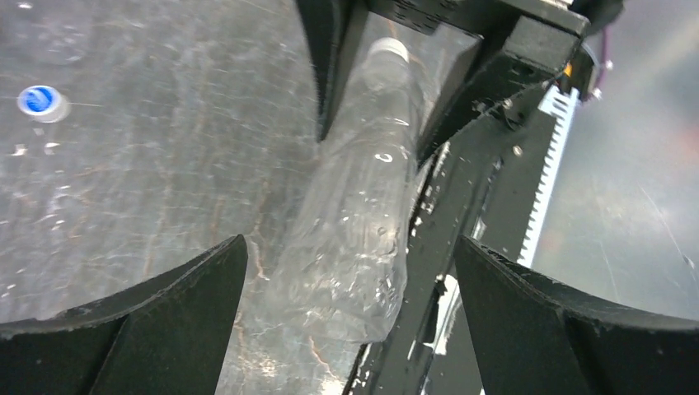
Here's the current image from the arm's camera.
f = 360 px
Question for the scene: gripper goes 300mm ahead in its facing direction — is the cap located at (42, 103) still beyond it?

nope

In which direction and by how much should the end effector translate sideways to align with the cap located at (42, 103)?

left: 0.273m

